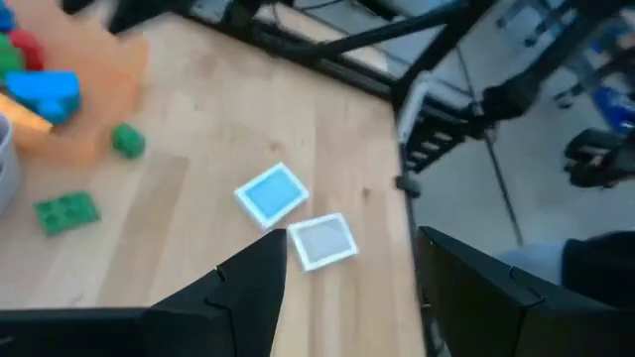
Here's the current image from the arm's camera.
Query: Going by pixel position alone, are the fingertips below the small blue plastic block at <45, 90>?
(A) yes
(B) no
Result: A
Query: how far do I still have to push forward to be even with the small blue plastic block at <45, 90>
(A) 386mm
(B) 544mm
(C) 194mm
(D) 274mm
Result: D
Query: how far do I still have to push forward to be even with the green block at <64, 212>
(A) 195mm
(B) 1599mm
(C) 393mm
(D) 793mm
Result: A
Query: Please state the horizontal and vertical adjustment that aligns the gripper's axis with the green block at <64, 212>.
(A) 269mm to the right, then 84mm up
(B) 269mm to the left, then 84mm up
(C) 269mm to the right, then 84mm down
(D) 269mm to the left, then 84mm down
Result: D
